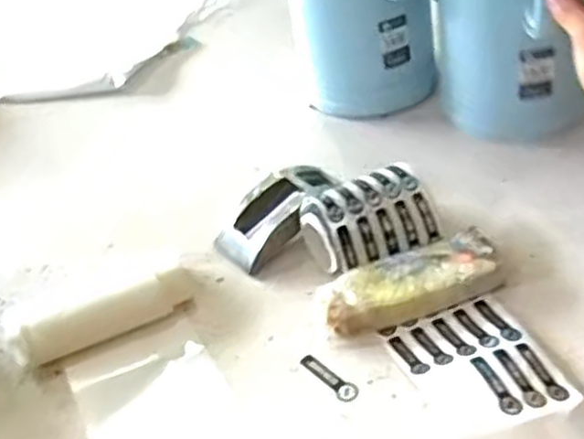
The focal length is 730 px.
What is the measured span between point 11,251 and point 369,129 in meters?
0.371

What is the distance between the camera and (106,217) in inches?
28.34

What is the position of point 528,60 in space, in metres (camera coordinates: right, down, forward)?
(0.217, -0.145, 0.645)

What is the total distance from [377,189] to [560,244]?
162 mm

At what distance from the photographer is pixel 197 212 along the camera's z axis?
2.333 ft

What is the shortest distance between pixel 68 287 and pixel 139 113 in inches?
10.91

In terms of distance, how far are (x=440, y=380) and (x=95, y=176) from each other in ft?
1.455

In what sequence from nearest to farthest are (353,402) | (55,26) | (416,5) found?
(353,402) → (416,5) → (55,26)

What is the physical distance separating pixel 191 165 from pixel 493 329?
37.5cm

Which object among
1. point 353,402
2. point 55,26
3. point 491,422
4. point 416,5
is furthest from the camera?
point 55,26

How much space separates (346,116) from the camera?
0.778 m

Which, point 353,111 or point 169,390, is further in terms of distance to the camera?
point 353,111

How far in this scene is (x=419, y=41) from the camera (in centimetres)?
75.3

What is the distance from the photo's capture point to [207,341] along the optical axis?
586 mm

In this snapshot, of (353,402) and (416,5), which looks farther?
(416,5)

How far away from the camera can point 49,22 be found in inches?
41.07

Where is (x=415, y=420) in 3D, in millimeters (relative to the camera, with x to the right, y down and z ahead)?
(84, 136, 499)

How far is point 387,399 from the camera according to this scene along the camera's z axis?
0.521 m

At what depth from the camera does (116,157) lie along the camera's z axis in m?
0.804

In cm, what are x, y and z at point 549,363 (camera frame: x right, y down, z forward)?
(18.2, 10.1, 50.7)

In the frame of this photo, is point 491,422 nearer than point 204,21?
Yes

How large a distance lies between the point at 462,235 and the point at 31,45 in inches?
27.10

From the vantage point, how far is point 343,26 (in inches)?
28.97
